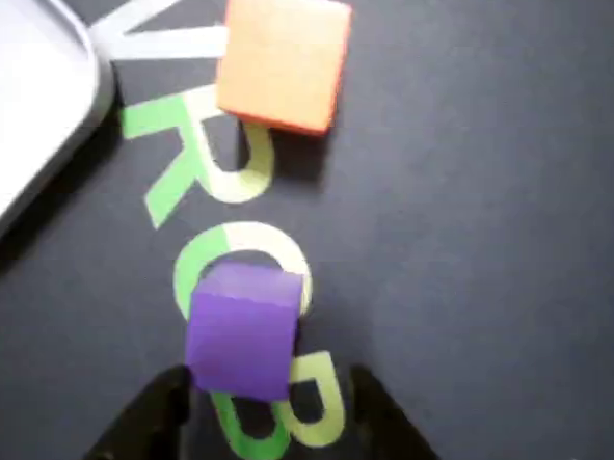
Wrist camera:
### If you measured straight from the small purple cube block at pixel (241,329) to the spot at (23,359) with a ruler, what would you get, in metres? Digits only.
0.083

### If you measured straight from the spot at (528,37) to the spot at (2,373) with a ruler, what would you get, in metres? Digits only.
0.188

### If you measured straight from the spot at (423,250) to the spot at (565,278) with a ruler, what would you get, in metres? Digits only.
0.043

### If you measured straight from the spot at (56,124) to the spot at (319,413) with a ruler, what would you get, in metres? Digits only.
0.120

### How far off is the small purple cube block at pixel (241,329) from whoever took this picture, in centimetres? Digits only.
8.8

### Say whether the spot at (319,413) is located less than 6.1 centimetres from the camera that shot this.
no

